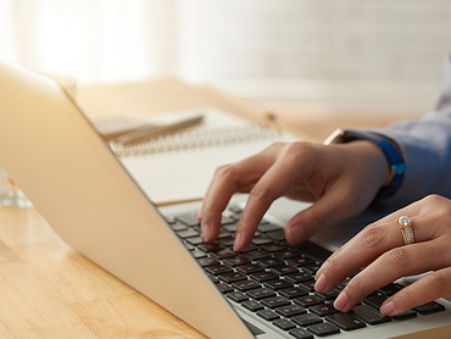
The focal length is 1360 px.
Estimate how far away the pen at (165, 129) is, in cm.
143.7
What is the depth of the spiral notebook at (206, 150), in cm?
134.1
